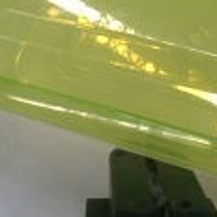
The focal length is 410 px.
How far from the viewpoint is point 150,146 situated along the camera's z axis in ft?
0.345

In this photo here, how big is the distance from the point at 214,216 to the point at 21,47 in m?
0.105

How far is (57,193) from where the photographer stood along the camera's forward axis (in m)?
0.134

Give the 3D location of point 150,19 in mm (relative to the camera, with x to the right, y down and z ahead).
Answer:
(15, -31, 150)

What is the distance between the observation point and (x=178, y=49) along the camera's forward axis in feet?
0.470

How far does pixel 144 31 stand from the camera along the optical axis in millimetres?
149

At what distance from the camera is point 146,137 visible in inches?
4.16

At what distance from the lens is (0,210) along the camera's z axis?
13.4 cm

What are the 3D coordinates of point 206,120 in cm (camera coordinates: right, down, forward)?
(3.1, 0.4, 12.9)

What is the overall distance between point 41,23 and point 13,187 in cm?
6.4

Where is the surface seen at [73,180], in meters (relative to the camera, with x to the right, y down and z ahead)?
(-0.012, 0.024, 0.134)

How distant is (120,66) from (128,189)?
0.067 metres

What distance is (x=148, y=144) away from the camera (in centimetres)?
10.5

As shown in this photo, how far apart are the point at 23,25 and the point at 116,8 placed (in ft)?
0.120

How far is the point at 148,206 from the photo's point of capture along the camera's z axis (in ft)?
0.258

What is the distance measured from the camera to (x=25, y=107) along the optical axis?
13.4 cm
